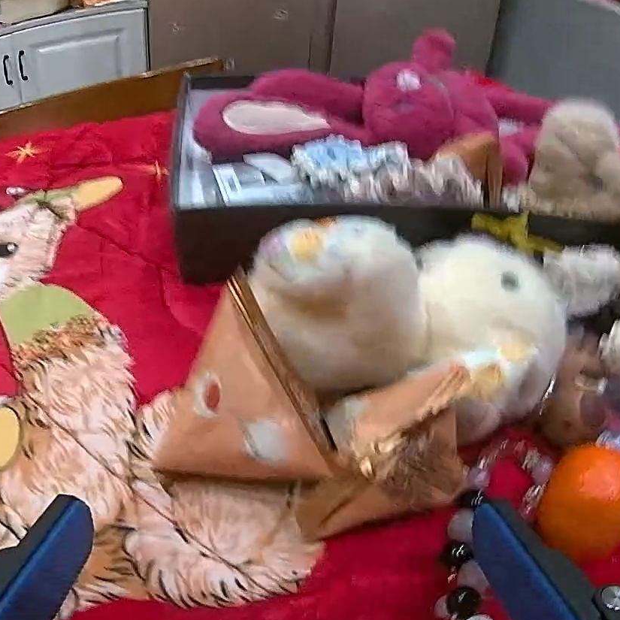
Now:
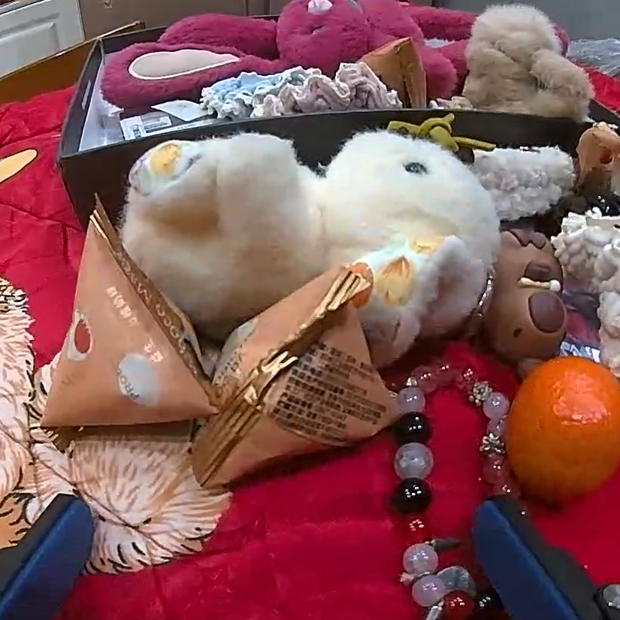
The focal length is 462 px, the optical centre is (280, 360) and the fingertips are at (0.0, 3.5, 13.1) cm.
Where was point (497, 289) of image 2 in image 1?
[555, 388]
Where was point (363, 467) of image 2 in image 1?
[436, 531]
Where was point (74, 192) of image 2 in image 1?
[183, 242]
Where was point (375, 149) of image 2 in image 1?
[477, 261]
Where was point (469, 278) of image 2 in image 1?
[539, 382]
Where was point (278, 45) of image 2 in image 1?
[364, 113]
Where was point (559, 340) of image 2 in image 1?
[598, 433]
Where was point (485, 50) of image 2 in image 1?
[556, 148]
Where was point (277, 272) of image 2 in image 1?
[385, 358]
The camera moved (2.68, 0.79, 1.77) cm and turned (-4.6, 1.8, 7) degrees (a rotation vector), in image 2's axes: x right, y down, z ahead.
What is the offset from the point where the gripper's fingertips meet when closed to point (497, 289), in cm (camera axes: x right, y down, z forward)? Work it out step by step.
Match in image 1: (555, 388)
Lens distortion: too large to triangulate
Depth by eye: about 13.0 cm
Right of the camera: about 6.7 cm
Down from the camera: about -2.2 cm
Offset = (right, down, depth) - fingertips = (6.7, -2.2, 13.0) - (0.0, 3.5, 13.1) = (6.7, -5.7, -0.1) cm
Is that point where the fingertips would close? no
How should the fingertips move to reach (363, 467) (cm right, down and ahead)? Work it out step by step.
Match in image 1: (436, 531)
Lens distortion: too large to triangulate
Depth by eye: about 11.6 cm
Right of the camera: about 2.2 cm
Down from the camera: about 2.8 cm
Offset = (right, down, depth) - fingertips = (2.2, 2.8, 11.6) - (0.0, 3.5, 13.1) = (2.2, -0.7, -1.5) cm
Is that point where the fingertips would close? maybe
